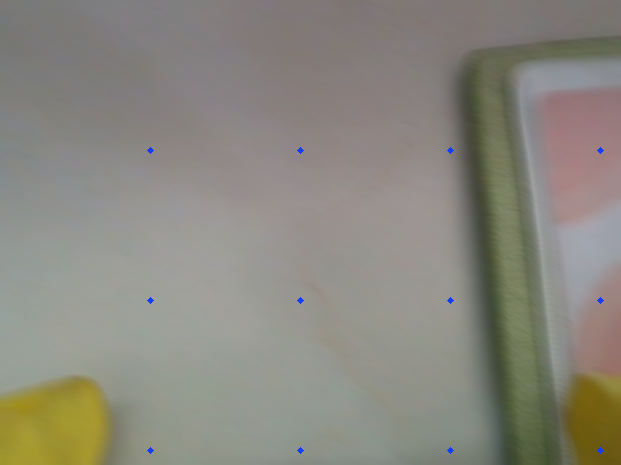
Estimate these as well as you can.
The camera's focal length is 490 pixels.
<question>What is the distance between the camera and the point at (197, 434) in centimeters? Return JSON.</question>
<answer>{"result_cm": 10.5}</answer>
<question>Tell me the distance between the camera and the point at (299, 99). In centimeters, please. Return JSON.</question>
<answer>{"result_cm": 11.0}</answer>
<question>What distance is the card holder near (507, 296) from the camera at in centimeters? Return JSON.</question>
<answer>{"result_cm": 10.6}</answer>
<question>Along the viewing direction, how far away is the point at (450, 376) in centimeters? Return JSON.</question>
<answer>{"result_cm": 10.6}</answer>
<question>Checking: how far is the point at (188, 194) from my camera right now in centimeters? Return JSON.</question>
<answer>{"result_cm": 10.9}</answer>
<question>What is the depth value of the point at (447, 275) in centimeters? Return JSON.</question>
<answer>{"result_cm": 10.7}</answer>
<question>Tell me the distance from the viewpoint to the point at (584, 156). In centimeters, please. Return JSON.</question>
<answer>{"result_cm": 10.7}</answer>
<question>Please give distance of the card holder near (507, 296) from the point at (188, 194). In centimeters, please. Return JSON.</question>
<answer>{"result_cm": 7.3}</answer>
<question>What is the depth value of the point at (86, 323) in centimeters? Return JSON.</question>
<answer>{"result_cm": 10.7}</answer>
